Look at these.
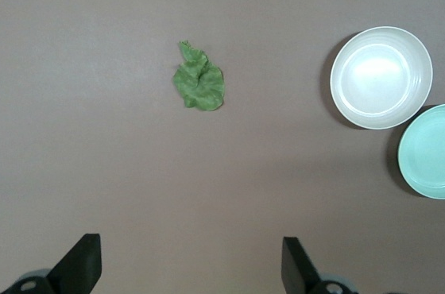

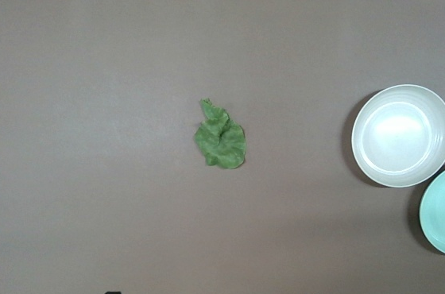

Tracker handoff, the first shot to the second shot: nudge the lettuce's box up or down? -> down
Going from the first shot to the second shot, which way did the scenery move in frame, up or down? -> down
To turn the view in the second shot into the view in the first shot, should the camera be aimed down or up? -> down
